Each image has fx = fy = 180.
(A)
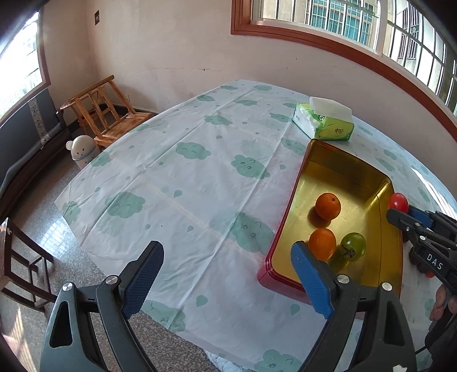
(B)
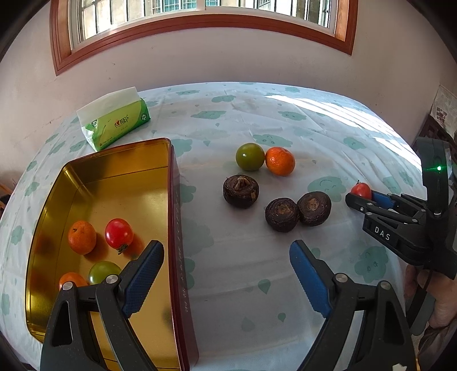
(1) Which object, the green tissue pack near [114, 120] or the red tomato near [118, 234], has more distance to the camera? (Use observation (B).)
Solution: green tissue pack
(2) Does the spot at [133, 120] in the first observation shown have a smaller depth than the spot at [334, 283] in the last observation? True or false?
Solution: false
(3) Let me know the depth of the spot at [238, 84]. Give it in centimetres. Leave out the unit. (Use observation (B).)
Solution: 48.7
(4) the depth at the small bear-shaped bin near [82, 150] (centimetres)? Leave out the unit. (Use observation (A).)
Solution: 90.4
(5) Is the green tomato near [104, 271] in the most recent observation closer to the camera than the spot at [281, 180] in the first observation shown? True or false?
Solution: true
